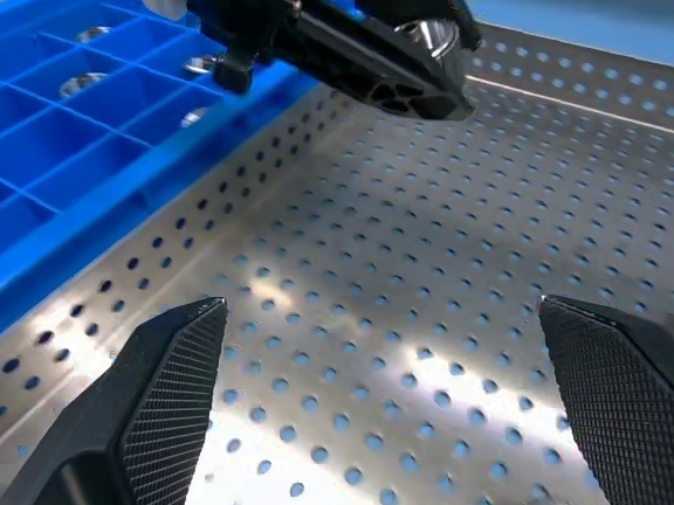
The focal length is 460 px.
Quick one: depth of pixel <383, 230>?
1. 14.2 centimetres
2. 29.4 centimetres
Answer: 2
Quick one: depth of pixel <62, 310>?
1. 20.9 centimetres
2. 39.2 centimetres
Answer: 1
Quick one: depth of pixel <89, 313>?
1. 46.6 centimetres
2. 21.8 centimetres
Answer: 2
Quick one: depth of pixel <632, 388>?
1. 11.9 centimetres
2. 7.2 centimetres
Answer: 2
Quick one: depth of pixel <184, 311>?
1. 4.6 centimetres
2. 8.8 centimetres
Answer: 2
Quick one: depth of pixel <610, 316>?
1. 13.3 centimetres
2. 8.3 centimetres
Answer: 2
the camera and pixel <84, 78> less than 50 centimetres apart?
1. No
2. Yes
Answer: 2
How far are pixel <632, 388> and pixel <84, 78> from each other?
1. 41.3 centimetres
2. 19.1 centimetres
Answer: 1
